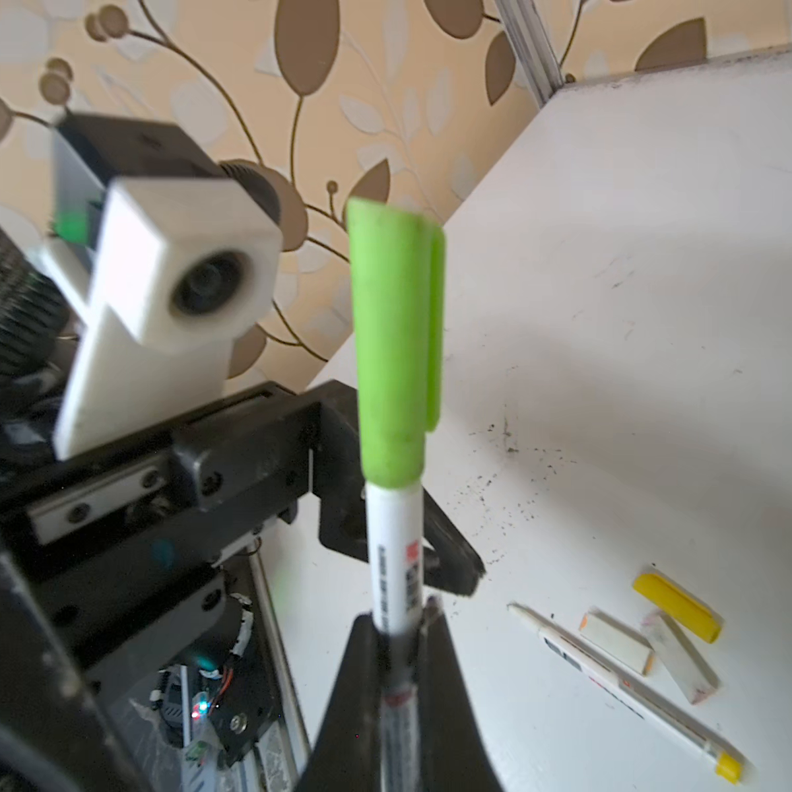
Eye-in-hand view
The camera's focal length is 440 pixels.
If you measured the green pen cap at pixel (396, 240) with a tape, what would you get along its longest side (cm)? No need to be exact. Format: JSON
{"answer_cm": 4}

